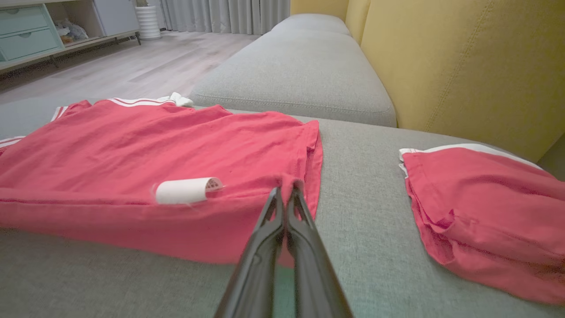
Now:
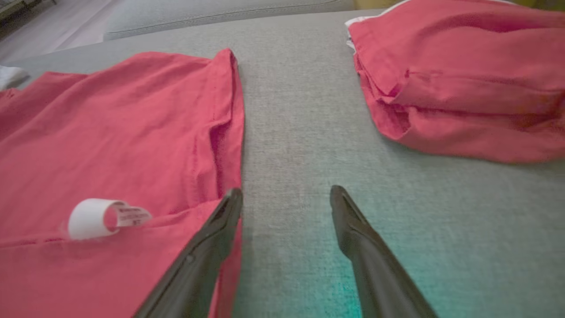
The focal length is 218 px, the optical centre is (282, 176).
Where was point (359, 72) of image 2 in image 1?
[410, 195]
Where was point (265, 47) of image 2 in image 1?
[335, 154]
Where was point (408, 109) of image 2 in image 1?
[452, 242]
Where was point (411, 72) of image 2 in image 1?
[456, 215]
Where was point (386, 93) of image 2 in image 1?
[434, 222]
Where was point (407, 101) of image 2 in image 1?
[452, 236]
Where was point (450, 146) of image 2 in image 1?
[481, 277]
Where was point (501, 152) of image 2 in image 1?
[519, 289]
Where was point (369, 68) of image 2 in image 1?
[419, 196]
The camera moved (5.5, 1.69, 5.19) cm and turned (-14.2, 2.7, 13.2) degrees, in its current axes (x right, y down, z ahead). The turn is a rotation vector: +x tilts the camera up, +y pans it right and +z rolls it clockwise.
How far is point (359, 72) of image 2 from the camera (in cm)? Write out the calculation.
In image 1: (410, 195)
Lens distortion: small
With the camera's turn undone = (410, 195) rotated by (14.2, -2.7, -13.2) degrees = (394, 112)
Shift in y = 112 - 72 = 40 px
Pixels from centre = 112 - 176 = -64 px
Depth = (focal length * move down - pixels from centre * move ahead) / shift = (218 * 1.69 - (-64) * 5.19) / 40 = (368.42 - (-332.16)) / 40 = 700.58 / 40 = 17.5 cm
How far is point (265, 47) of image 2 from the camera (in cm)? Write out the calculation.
In image 1: (335, 154)
Lens distortion: small
With the camera's turn undone = (335, 154) rotated by (14.2, -2.7, -13.2) degrees = (314, 86)
Shift in x = 314 - 265 = 49 px
Pixels from centre = 314 - 282 = 32 px
Depth = (focal length * move right - pixels from centre * move ahead) / shift = (218 * 5.5 - 32 * 5.19) / 49 = (1199 - 166.08) / 49 = 1032.92 / 49 = 21.1 cm
